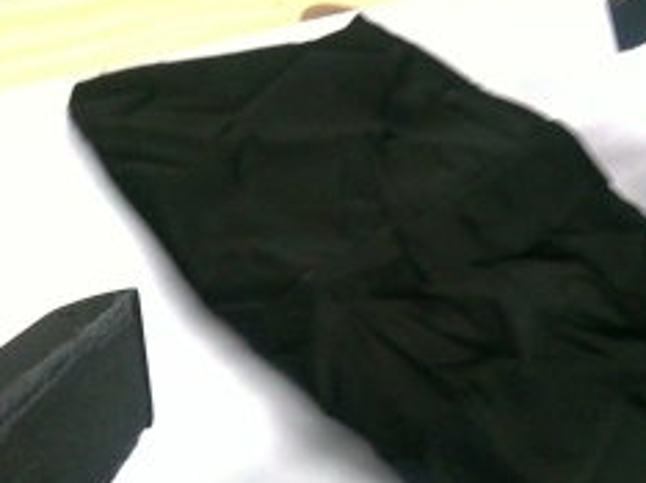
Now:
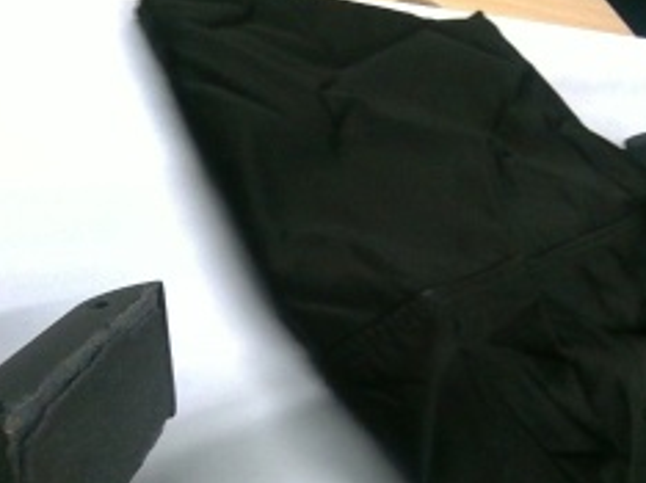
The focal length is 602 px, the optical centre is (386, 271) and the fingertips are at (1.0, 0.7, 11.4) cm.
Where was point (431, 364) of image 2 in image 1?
[315, 326]
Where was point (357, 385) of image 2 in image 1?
[274, 353]
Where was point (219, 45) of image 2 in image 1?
[131, 129]
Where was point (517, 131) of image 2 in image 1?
[403, 112]
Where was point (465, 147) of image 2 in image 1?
[349, 144]
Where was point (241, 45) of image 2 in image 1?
[149, 122]
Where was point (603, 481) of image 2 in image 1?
[478, 376]
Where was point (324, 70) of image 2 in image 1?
[222, 118]
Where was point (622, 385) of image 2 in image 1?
[494, 303]
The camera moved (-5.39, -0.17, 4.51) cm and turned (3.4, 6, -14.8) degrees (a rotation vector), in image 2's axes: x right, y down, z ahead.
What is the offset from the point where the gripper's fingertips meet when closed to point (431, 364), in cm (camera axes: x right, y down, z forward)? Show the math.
Same point in image 1: (315, 326)
Lens distortion: small
Without the rotation = (315, 326) rotated by (-3.4, -6, 14.8) degrees = (233, 335)
Parallax in x = 233 - 431 = -198 px
Pixels from centre = 233 - 386 = -153 px
Depth = (focal length * move right - pixels from centre * move ahead) / parallax = (602 * (-5.39) - (-153) * 4.51) / (-198) = (-3244.78 - (-690.03)) / (-198) = -2554.75 / (-198) = 12.9 cm
Right of the camera = (x - centre x) * depth / focal length = (431 - 386) * 12.9 / 602 = 1.0 cm
Down from the camera = (y - centre y) * depth / focal length = (364 - 271) * 12.9 / 602 = 2.0 cm
From the fingertips = (right, down, depth) - fingertips = (1.0, 2.0, 12.9) - (1.0, 0.7, 11.4) = (0.0, 1.3, 1.5) cm
If I closed now, would that point be between the fingertips? maybe
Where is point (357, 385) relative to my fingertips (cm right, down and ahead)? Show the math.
Same point in image 1: (274, 353)
Lens distortion: small
Without the rotation = (274, 353) rotated by (-3.4, -6, 14.8) degrees = (184, 351)
Parallax in x = 184 - 357 = -173 px
Pixels from centre = 184 - 386 = -202 px
Depth = (focal length * move right - pixels from centre * move ahead) / parallax = (602 * (-5.39) - (-202) * 4.51) / (-173) = (-3244.78 - (-911.02)) / (-173) = -2333.76 / (-173) = 13.5 cm
Right of the camera = (x - centre x) * depth / focal length = (357 - 386) * 13.5 / 602 = -0.7 cm
Down from the camera = (y - centre y) * depth / focal length = (385 - 271) * 13.5 / 602 = 2.6 cm
From the fingertips = (right, down, depth) - fingertips = (-0.7, 2.6, 13.5) - (1.0, 0.7, 11.4) = (-1.7, 1.9, 2.1) cm
If I closed now, would that point be between the fingertips? no
